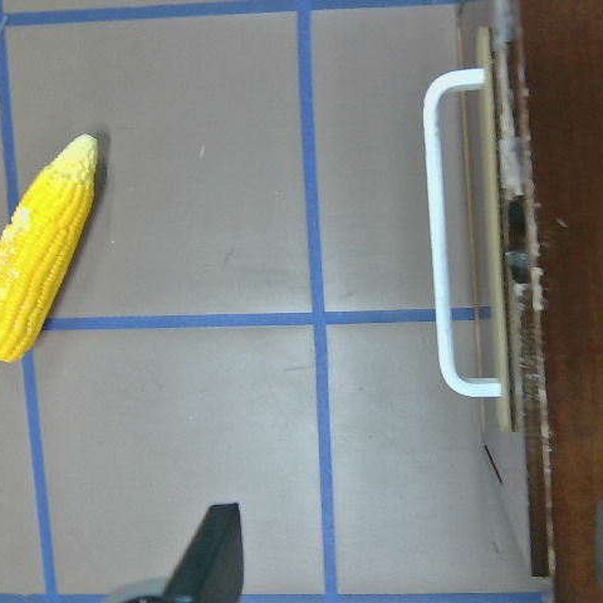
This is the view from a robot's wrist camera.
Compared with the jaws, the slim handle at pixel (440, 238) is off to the right.
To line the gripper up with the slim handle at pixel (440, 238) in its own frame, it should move 2.3 centimetres to the right and 7.5 centimetres up.
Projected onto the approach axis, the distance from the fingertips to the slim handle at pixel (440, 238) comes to 15.3 centimetres.
